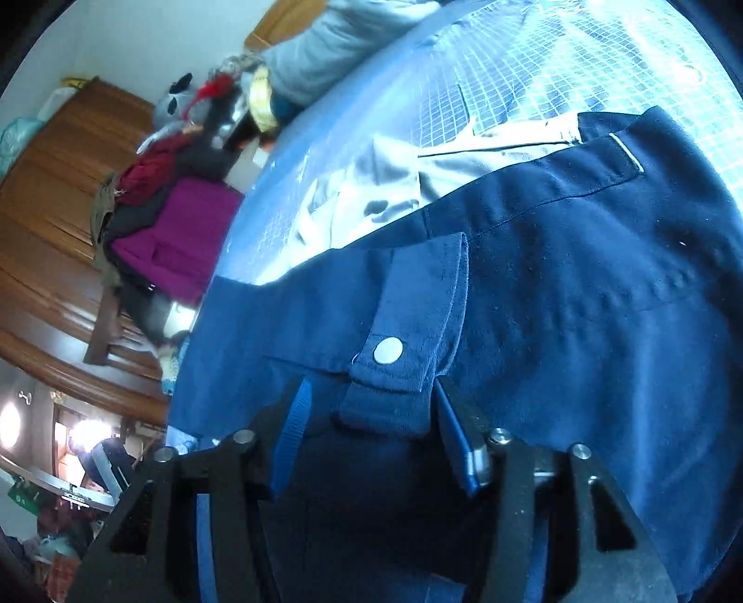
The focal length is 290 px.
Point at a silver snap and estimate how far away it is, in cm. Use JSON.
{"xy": [389, 350], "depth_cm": 13.4}
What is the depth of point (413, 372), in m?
0.123
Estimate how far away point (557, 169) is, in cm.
12.1
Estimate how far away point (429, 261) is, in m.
0.148
